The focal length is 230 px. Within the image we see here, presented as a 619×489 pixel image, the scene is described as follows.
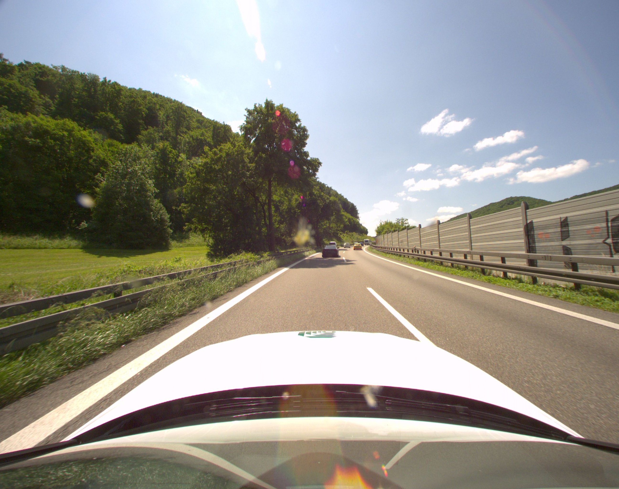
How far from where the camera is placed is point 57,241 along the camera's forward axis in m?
30.5

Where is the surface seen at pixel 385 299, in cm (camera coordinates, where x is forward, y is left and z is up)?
(641, -198, -153)

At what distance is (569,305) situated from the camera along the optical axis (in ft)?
18.4

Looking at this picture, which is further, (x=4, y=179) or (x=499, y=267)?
(x=4, y=179)

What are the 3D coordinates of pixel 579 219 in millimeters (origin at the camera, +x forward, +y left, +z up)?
(7963, -9145, 807)

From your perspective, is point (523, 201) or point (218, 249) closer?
point (523, 201)

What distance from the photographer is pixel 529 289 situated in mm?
7262

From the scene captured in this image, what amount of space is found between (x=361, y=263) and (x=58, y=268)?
27.2 metres

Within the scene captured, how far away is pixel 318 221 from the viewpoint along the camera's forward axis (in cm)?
6688

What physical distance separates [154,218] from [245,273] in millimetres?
36405

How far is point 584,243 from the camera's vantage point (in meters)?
7.87

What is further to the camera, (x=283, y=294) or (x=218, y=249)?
(x=218, y=249)

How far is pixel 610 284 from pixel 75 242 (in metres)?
46.3

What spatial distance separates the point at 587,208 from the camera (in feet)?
25.2

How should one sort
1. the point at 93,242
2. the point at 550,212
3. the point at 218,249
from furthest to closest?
the point at 93,242, the point at 218,249, the point at 550,212

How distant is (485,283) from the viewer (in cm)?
873

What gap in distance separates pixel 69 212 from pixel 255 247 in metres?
45.4

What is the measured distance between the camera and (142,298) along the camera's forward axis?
4.13 meters

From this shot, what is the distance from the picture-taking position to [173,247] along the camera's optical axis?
41803 millimetres

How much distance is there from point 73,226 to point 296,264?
47.8m

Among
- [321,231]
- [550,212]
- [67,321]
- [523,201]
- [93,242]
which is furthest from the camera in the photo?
[321,231]

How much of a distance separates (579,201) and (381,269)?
8.29 metres

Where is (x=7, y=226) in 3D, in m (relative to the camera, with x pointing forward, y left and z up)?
(33.71, 44.54, 2.34)
